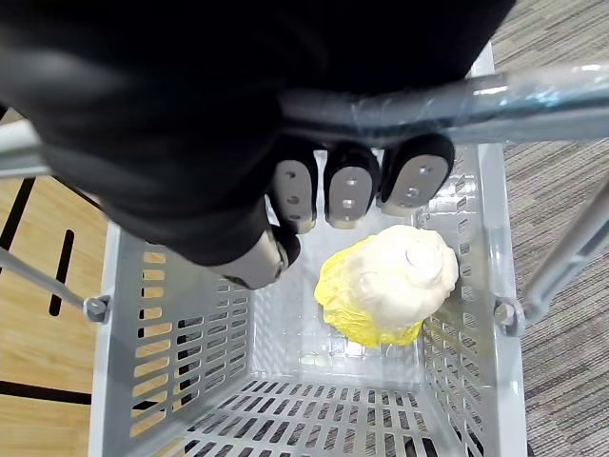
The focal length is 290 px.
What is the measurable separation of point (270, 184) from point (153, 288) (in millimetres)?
186

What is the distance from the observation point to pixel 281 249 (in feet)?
0.35

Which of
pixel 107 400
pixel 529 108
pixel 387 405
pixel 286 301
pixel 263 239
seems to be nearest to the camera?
pixel 529 108

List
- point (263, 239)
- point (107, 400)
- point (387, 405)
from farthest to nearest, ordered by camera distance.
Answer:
point (387, 405), point (107, 400), point (263, 239)

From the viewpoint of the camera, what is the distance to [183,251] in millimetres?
80

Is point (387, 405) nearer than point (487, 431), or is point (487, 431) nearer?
point (487, 431)

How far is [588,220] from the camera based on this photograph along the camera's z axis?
0.256 feet

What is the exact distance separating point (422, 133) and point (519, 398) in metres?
0.13

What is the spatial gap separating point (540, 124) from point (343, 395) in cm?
29.7

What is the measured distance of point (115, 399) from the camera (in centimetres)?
20.1

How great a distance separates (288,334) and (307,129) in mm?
336

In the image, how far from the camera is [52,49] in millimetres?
39

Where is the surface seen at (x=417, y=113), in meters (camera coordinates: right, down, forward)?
(0.028, -0.029, 0.066)

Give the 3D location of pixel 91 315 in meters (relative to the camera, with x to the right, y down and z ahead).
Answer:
(-0.140, 0.052, 0.196)

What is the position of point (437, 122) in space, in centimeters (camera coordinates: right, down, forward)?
(3.3, -2.7, 6.7)

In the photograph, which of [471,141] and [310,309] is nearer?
[471,141]

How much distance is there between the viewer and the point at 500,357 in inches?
5.21

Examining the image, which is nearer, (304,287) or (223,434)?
(223,434)

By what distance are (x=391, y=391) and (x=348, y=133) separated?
0.31m

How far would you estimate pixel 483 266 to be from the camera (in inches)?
5.86

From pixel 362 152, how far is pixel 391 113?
0.01 m

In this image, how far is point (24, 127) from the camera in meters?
0.07

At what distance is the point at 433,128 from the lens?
6.8 cm
